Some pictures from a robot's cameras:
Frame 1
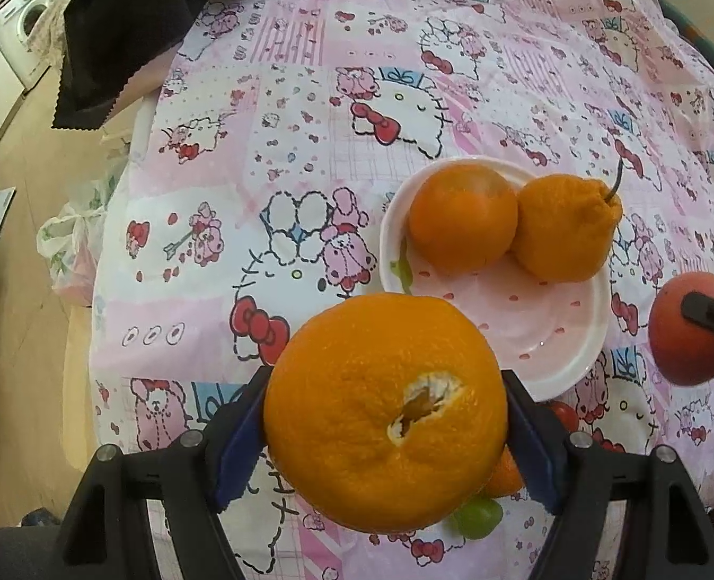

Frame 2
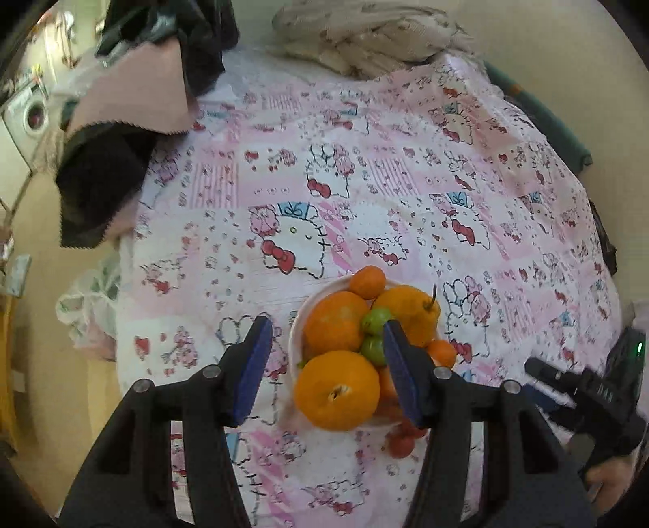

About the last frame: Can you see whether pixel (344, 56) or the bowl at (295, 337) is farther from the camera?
pixel (344, 56)
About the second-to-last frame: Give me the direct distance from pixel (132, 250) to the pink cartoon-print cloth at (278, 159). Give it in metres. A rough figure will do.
0.14
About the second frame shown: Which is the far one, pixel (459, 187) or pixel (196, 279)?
pixel (459, 187)
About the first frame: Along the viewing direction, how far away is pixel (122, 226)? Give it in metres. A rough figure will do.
0.23
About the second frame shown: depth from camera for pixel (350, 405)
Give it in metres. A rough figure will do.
0.19
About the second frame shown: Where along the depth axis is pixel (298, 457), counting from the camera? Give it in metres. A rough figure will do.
0.22
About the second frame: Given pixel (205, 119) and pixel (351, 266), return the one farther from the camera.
pixel (205, 119)
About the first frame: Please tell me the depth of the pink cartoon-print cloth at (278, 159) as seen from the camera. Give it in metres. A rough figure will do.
0.25
